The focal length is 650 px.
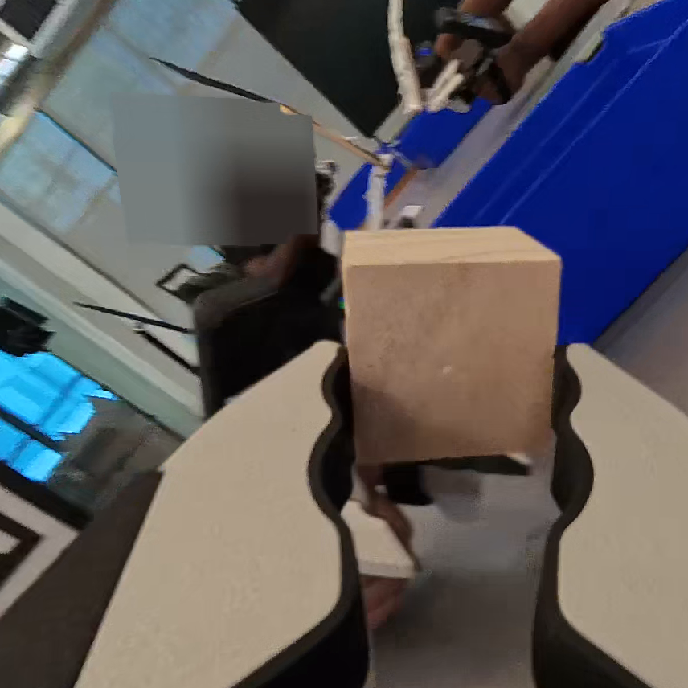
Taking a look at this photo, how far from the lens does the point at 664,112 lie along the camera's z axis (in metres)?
0.355

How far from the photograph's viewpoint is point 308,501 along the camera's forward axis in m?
0.088

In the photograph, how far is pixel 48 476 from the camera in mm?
4861

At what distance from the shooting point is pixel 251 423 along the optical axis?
10.5 centimetres

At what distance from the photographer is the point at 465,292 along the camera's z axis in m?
0.115
